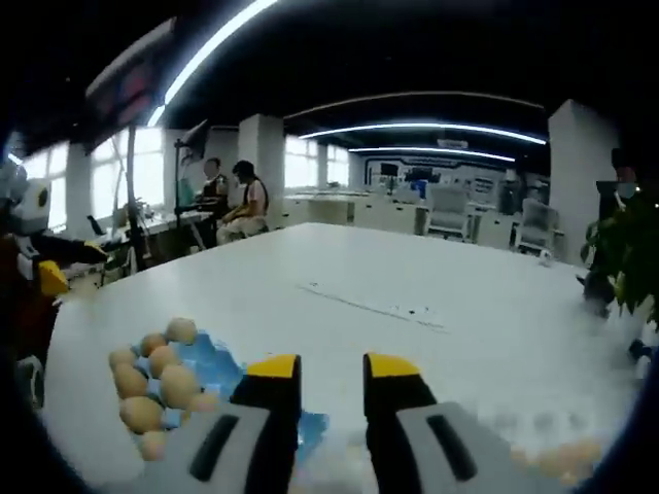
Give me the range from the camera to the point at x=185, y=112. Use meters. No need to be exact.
2.75 m.
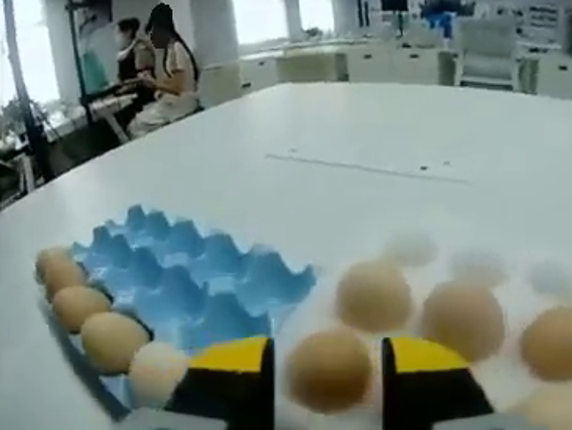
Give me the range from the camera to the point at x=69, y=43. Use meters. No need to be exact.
3.18 m.
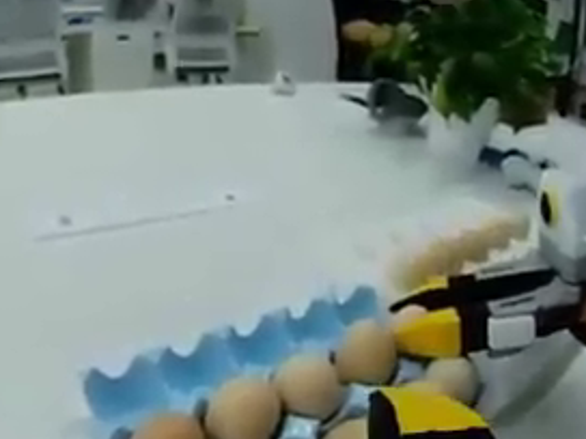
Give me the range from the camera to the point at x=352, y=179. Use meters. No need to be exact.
0.66 m.
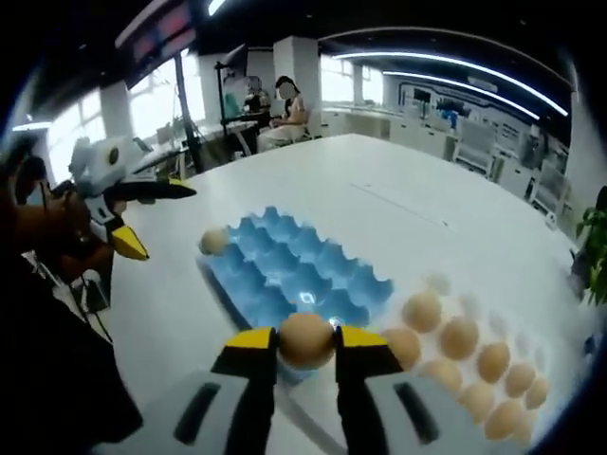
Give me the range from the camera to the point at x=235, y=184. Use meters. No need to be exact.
0.50 m.
